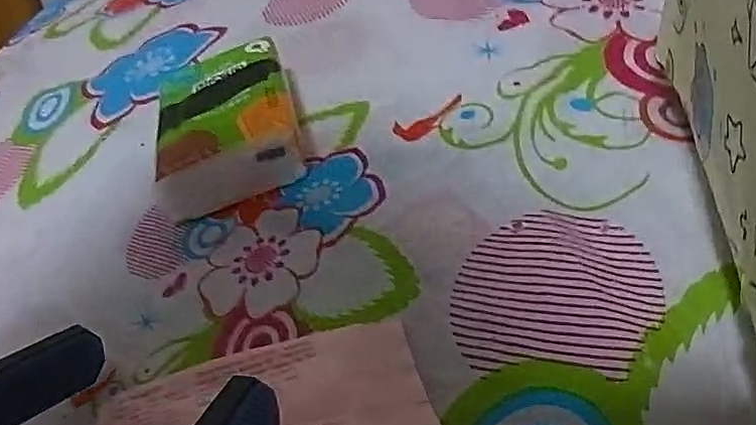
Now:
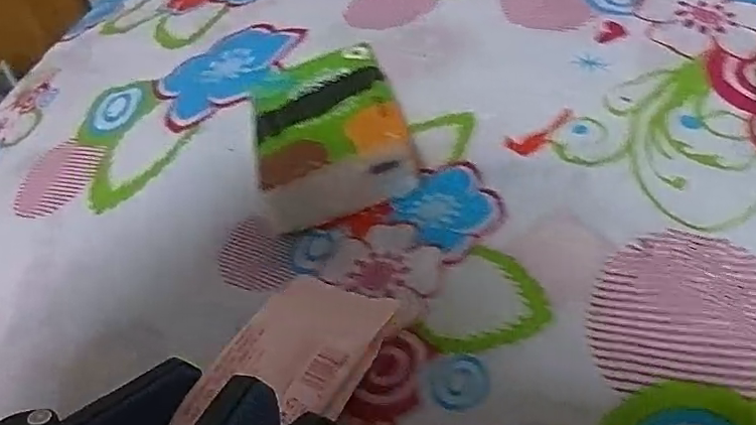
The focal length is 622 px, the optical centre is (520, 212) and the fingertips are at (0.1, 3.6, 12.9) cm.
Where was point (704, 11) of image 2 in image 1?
out of view
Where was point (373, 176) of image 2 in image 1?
[261, 163]
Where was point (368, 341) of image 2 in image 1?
[244, 321]
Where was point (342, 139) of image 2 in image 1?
[233, 128]
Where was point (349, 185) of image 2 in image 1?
[239, 173]
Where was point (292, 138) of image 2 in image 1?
[187, 129]
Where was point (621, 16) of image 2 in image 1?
[526, 4]
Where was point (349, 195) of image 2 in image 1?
[240, 183]
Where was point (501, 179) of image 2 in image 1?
[386, 164]
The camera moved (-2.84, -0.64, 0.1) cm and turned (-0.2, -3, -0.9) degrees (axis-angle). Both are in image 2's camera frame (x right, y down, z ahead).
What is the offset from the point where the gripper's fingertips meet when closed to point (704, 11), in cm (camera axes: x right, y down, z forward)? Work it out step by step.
Same point in image 1: out of view, so can't triangulate
Depth by eye ≈ 27.8 cm
Right of the camera ≈ 8.8 cm
Down from the camera ≈ -9.6 cm
Offset = (right, down, depth) − fingertips = (8.8, -9.6, 27.8) − (0.1, 3.6, 12.9) = (8.7, -13.2, 14.9) cm
Is that point where the fingertips would close? no
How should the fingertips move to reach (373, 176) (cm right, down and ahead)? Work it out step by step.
Same point in image 1: (261, 163)
Lens distortion: too large to triangulate
Depth by eye ≈ 19.7 cm
Right of the camera = (x − centre x) × depth / focal length = (373 − 520) × 19.7 / 622 = -4.7 cm
Down from the camera = (y − centre y) × depth / focal length = (176 − 212) × 19.7 / 622 = -1.1 cm
Offset = (right, down, depth) − fingertips = (-4.7, -1.1, 19.7) − (0.1, 3.6, 12.9) = (-4.8, -4.7, 6.8) cm
Is that point where the fingertips would close? no
